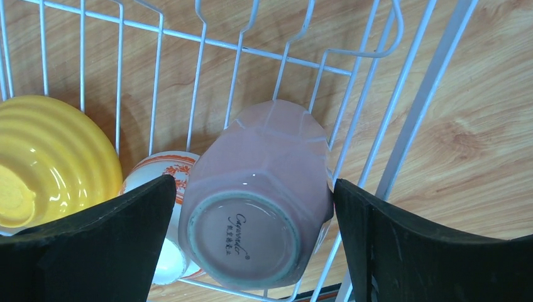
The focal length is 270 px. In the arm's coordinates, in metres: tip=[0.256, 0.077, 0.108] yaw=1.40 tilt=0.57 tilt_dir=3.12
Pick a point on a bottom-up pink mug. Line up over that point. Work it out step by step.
Bottom-up pink mug: at (258, 195)
Spot straight below the gripper: (253, 182)
Offset right in the picture ≈ 0.008 m
Offset up in the picture ≈ 0.014 m, after correcting for the viewing angle (in raw pixels, the point is below the landing spot)
Picture right, in the arm's axes = (cos(yaw), sin(yaw)) = (cos(1.40), sin(1.40)) = (0.170, 0.985)
Picture up, in the arm's axes = (-sin(yaw), cos(yaw)) = (-0.985, 0.170)
Move = offset right · picture right + offset up · picture up = 0.008 · (0.170, 0.985) + 0.014 · (-0.985, 0.170) = (-0.012, 0.010) m
Goal = tip + move = (0.256, 0.077) + (-0.012, 0.010) = (0.244, 0.087) m
Length of the move = √((-0.012)² + 0.010²) = 0.016 m
Lined up before the move (within 0.02 m)? 0.016 < 0.02, so yes
